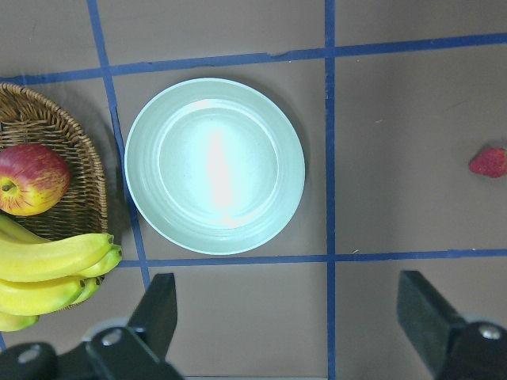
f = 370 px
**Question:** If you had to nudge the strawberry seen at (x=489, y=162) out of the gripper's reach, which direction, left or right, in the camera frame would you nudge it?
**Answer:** right

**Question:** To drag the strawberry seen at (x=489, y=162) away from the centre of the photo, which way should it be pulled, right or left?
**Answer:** right

